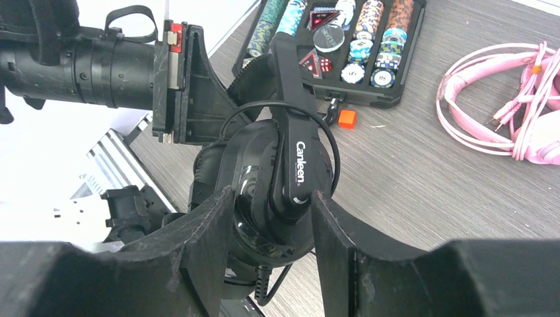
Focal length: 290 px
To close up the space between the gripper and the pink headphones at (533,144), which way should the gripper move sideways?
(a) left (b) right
(b)
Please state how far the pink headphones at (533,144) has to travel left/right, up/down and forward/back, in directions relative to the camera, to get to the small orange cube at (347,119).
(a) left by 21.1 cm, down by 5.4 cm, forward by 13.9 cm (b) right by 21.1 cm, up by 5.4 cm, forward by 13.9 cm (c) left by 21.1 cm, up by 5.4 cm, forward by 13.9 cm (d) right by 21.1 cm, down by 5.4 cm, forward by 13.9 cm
(c)
